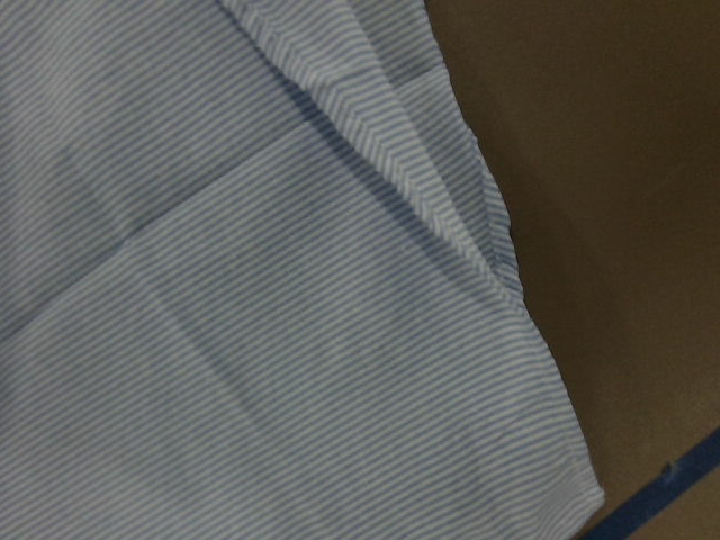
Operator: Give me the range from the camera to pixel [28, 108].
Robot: Its depth is about 18.6cm.
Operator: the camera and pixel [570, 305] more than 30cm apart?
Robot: no
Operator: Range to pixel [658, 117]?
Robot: Approximately 17.1cm.
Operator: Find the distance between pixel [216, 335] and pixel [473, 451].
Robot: That's roughly 9.7cm.
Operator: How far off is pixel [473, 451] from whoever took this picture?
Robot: Looks like 17.7cm.
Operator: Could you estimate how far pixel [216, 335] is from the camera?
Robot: It's 18.1cm away.
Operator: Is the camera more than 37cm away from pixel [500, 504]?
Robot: no
